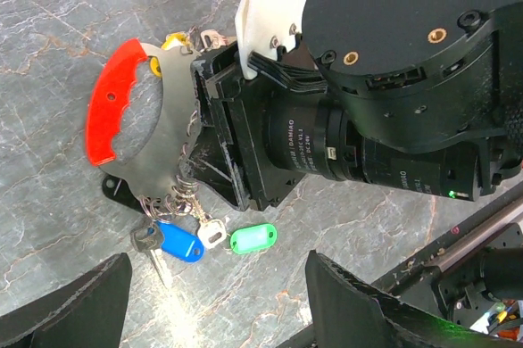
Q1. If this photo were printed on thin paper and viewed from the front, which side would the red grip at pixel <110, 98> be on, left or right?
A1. left

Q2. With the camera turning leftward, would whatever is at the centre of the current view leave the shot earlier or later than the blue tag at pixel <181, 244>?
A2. earlier

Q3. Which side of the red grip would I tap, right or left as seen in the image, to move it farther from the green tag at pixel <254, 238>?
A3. right

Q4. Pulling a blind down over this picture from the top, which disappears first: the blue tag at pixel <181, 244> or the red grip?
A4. the red grip

